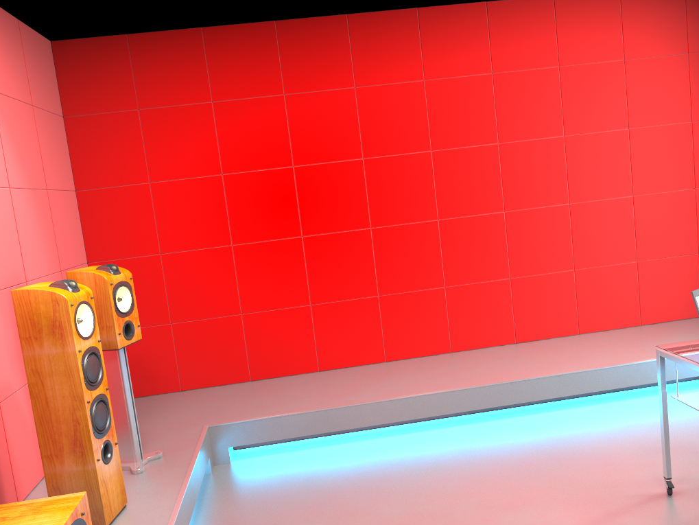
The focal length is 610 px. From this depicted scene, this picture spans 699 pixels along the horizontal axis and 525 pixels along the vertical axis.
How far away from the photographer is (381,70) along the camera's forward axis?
169 inches

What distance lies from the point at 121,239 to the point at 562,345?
127 inches

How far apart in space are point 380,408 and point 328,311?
959mm

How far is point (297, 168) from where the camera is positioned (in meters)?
4.30

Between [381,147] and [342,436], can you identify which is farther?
[381,147]

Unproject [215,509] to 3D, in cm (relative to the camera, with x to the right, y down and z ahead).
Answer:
(-69, 126, 311)

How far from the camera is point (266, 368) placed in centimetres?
442

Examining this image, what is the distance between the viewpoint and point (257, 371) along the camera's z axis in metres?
4.42

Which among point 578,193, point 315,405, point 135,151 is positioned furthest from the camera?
point 578,193

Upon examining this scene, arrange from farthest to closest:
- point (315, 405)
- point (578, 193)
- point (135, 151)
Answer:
point (578, 193)
point (135, 151)
point (315, 405)

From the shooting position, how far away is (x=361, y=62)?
428 centimetres

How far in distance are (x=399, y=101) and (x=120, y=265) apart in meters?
2.28

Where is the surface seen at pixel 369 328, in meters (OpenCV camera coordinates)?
(0.15, 0.48, 4.47)

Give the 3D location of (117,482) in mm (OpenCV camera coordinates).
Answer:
(-1015, 964, 2662)

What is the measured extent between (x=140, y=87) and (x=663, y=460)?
3796 millimetres

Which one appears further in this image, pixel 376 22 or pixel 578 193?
pixel 578 193

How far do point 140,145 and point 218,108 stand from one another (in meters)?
0.59

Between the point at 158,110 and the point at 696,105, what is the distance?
3.93 metres

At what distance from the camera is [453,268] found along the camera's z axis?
4.49m

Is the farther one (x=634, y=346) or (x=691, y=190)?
(x=691, y=190)

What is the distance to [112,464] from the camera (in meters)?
2.63

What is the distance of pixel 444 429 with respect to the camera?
3789 mm

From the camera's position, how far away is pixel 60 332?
244 centimetres
